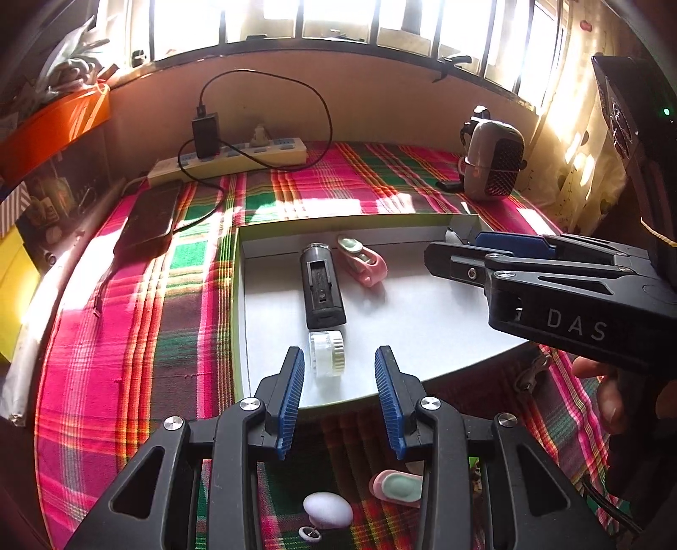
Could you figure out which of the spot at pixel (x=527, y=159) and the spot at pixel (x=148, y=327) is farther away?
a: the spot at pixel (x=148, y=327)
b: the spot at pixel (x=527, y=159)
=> b
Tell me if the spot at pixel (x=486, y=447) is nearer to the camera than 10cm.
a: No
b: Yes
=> b
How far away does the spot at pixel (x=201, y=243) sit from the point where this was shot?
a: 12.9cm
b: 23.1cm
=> b
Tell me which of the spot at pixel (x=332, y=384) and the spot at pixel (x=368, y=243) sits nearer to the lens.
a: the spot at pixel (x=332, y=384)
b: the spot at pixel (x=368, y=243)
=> a
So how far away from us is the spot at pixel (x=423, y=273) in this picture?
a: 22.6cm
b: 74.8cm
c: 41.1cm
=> a
